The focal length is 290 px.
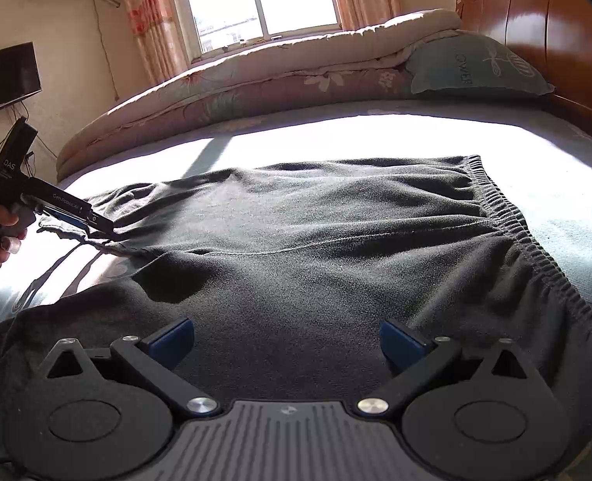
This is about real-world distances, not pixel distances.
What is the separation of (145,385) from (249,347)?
0.092m

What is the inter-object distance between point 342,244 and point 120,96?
9.209 ft

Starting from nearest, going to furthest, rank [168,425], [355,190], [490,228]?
[168,425] → [490,228] → [355,190]

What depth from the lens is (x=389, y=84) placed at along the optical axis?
2.330 feet

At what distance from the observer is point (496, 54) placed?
0.516 meters

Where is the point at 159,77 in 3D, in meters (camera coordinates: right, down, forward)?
(-1.206, -1.479, 2.097)

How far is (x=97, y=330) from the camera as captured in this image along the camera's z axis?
174 millimetres

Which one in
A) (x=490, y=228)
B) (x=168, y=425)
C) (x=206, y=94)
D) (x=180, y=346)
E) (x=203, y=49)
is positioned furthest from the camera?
(x=203, y=49)

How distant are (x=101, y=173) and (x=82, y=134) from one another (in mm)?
619

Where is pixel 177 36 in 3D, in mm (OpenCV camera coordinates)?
(-1022, -1814, 1942)

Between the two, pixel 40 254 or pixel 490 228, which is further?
pixel 40 254

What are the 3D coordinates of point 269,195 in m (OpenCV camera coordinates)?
(-0.028, -0.047, 0.300)

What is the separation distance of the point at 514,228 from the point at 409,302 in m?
0.102

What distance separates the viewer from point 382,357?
129 mm

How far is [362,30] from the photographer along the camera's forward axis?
0.693 meters

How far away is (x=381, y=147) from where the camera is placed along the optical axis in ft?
1.229

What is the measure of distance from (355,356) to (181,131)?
0.976m

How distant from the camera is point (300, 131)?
529mm

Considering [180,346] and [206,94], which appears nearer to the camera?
[180,346]

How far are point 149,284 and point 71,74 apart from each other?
2.482 m

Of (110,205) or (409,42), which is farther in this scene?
(409,42)

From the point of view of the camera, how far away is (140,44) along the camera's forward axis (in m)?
1.939

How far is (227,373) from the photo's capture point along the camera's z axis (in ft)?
0.452
